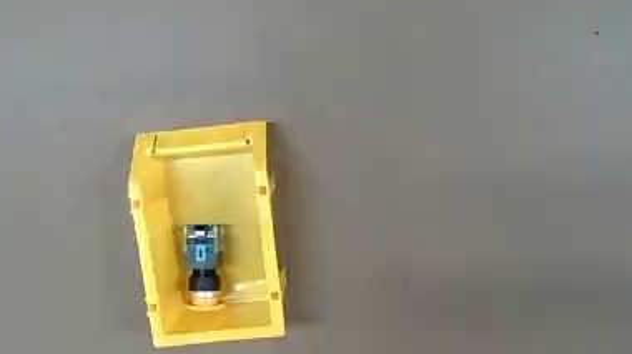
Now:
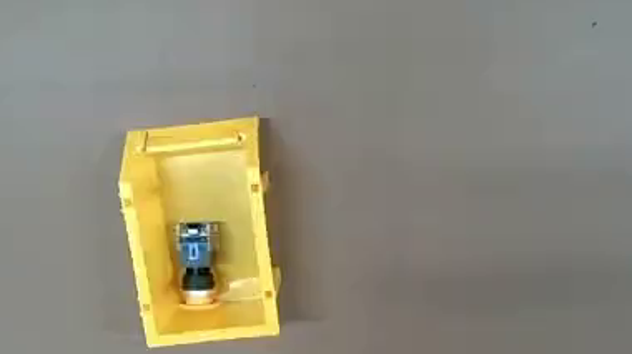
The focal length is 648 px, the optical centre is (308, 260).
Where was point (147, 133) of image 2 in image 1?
[155, 136]
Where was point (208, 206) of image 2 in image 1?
[216, 208]
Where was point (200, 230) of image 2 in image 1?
[207, 232]
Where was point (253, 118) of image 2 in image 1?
[261, 122]
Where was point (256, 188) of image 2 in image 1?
[264, 191]
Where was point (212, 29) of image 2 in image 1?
[221, 34]
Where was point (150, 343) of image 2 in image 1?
[157, 343]
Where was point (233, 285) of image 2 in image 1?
[239, 286]
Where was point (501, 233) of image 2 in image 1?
[504, 238]
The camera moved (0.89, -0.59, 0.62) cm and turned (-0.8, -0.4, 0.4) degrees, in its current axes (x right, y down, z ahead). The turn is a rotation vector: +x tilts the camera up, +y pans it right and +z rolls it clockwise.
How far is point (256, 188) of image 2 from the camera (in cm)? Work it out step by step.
Same point in image 1: (264, 191)
Lens distortion: small
Corrected for the turn = (264, 191) rotated by (0.8, 0.4, -0.4) degrees = (268, 182)
Shift in x = 268 - 256 = 12 px
Pixels from centre = 268 - 308 = -40 px
Depth = (focal length * move right - pixels from centre * move ahead) / shift = (648 * 0.89 - (-40) * 0.62) / 12 = (576.72 - (-24.8)) / 12 = 601.52 / 12 = 50.1 cm
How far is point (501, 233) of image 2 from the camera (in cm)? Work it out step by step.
Same point in image 1: (504, 238)
Lens distortion: small
Corrected for the turn = (504, 238) rotated by (0.8, 0.4, -0.4) degrees = (509, 227)
Shift in x = 509 - 501 = 8 px, too small to triangulate
Depth by eye ~ 59.6 cm
